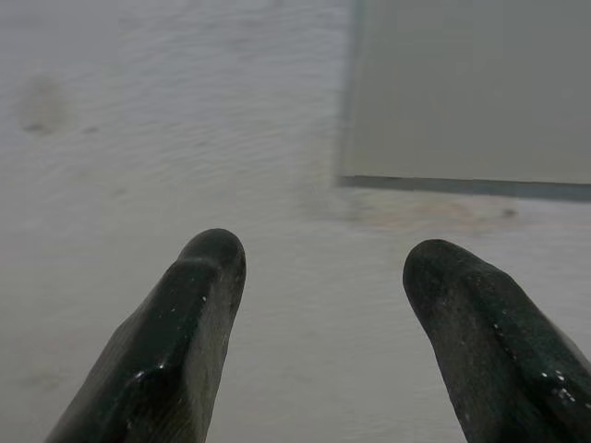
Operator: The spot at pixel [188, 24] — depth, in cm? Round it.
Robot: Its depth is about 16 cm.
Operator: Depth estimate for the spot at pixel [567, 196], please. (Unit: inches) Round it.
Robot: Depth: 7 in.
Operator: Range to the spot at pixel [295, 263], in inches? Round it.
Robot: Its depth is about 8 in.
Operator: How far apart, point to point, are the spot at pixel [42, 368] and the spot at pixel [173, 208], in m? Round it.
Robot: Best guess: 0.16 m.
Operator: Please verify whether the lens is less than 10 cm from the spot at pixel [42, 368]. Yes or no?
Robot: no
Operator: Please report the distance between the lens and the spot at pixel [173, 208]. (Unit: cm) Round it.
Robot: Roughly 20 cm from the viewpoint.
